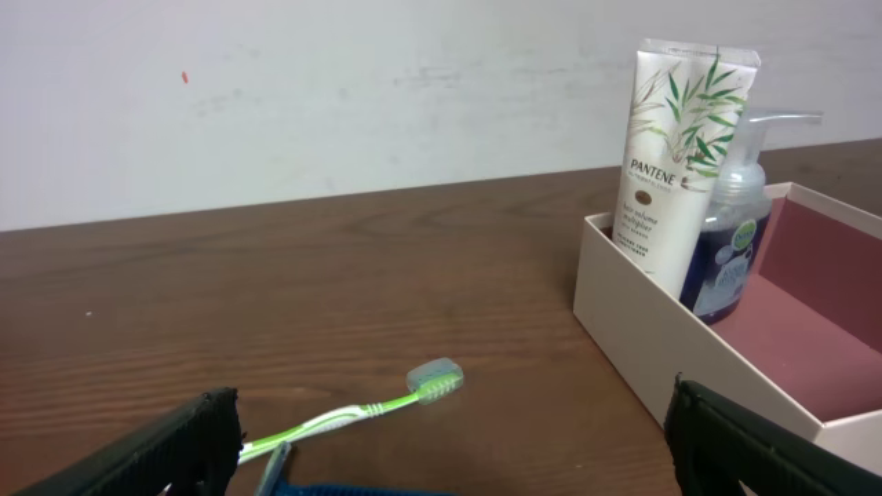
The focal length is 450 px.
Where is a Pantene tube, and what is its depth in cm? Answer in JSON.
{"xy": [693, 77], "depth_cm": 23.8}
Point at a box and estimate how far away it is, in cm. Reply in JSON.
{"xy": [788, 356], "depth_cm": 32.7}
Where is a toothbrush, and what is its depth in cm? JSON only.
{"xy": [436, 378], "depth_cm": 31.8}
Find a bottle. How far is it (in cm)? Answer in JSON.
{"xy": [736, 219], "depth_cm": 30.1}
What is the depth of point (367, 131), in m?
0.579
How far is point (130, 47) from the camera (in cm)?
49.1
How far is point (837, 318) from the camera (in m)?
0.332
